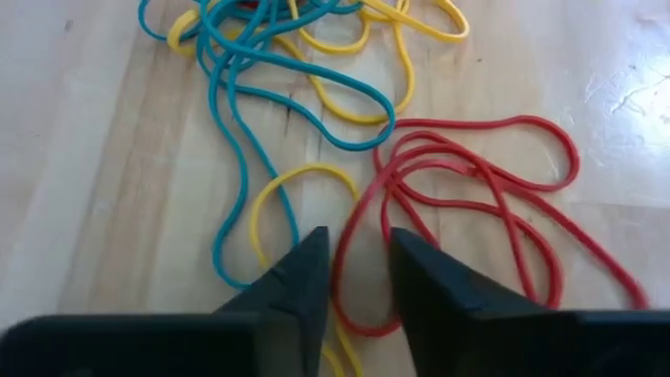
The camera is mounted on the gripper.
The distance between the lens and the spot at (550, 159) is 12.6 cm.
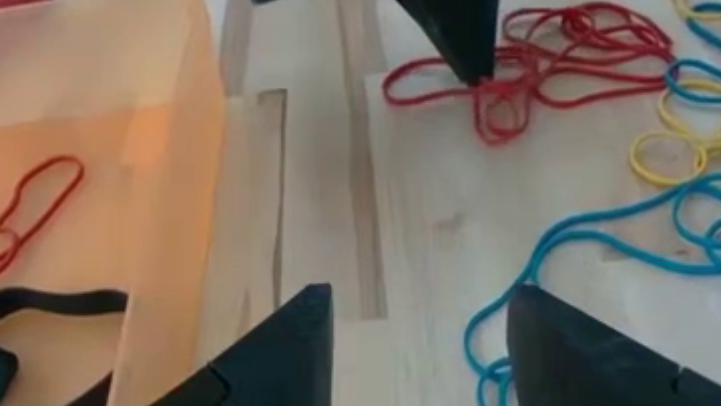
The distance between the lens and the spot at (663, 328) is 23.3 cm.
